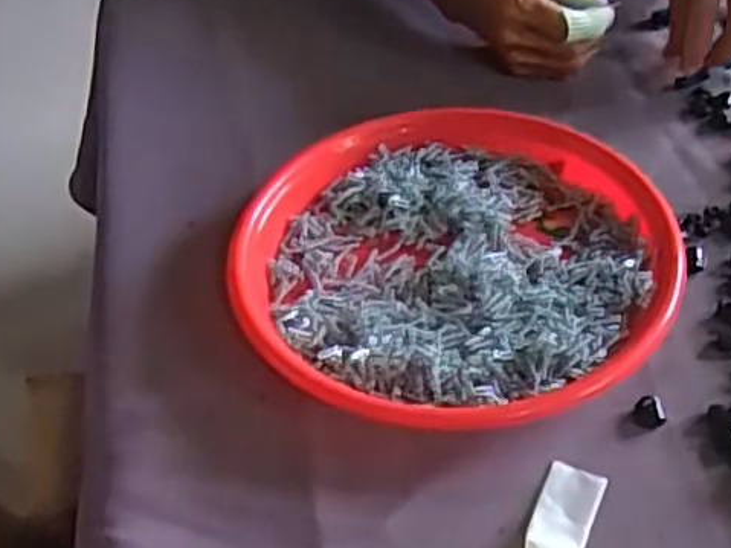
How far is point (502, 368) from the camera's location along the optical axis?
45.0 centimetres

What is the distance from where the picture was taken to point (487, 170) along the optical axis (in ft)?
1.844

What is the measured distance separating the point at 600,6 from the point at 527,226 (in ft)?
0.557

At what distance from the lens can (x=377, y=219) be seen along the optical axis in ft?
1.791

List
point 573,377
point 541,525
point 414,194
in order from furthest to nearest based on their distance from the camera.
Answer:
point 414,194
point 573,377
point 541,525

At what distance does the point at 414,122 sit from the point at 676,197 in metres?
0.169

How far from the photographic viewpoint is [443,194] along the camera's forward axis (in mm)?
545

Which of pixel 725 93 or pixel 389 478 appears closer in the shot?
pixel 389 478

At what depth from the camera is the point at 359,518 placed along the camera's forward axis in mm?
415

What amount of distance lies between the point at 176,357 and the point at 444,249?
0.156 metres

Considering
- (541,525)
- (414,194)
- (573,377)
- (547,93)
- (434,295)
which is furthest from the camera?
(547,93)

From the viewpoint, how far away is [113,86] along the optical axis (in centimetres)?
64.0

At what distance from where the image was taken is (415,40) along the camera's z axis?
0.716 metres

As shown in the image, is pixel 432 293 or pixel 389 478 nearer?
pixel 389 478

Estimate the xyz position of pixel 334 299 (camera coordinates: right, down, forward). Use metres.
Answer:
(-0.016, 0.014, 0.502)

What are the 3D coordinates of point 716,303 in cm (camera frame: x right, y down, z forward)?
(19.0, 1.6, 48.3)

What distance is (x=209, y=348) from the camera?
0.495 meters

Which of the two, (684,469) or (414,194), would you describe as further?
(414,194)

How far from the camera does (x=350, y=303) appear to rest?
0.498 metres

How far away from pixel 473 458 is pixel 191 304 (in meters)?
0.182

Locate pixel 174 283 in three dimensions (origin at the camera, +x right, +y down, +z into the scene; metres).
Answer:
(-0.106, 0.005, 0.529)

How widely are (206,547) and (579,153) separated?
12.36 inches

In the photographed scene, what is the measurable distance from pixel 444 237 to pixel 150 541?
0.736 ft
